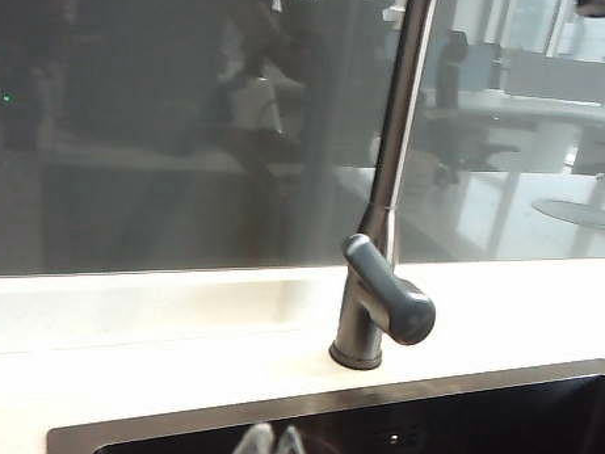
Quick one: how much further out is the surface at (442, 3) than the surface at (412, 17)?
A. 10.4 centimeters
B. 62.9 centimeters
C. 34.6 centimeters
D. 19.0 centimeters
A. 10.4 centimeters
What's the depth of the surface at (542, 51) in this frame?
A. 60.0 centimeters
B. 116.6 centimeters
A. 60.0 centimeters
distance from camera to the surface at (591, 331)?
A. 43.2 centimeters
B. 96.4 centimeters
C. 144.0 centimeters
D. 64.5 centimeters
D. 64.5 centimeters
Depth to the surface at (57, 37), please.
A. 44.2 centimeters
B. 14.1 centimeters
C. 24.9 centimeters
A. 44.2 centimeters
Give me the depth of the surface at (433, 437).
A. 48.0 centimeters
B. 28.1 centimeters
A. 48.0 centimeters
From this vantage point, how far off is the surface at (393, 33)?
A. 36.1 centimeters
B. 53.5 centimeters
B. 53.5 centimeters
